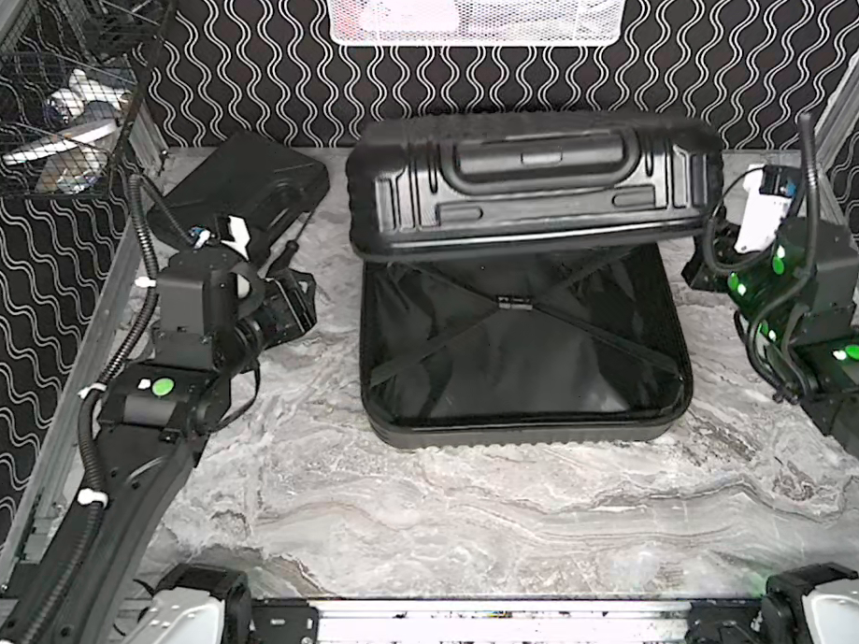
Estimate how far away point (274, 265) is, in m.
1.059
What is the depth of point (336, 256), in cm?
109.1
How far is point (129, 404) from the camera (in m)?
0.531
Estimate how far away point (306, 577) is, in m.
0.804
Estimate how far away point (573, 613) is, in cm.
78.4
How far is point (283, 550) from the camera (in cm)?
82.1
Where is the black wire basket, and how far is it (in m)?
(46, 102), 0.854 m
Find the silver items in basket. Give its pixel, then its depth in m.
(80, 119), 0.868 m
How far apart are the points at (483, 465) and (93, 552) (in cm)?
52.2
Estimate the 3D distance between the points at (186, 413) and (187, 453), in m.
0.032
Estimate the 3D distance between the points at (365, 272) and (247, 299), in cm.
29.7
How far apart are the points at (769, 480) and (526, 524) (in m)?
0.312
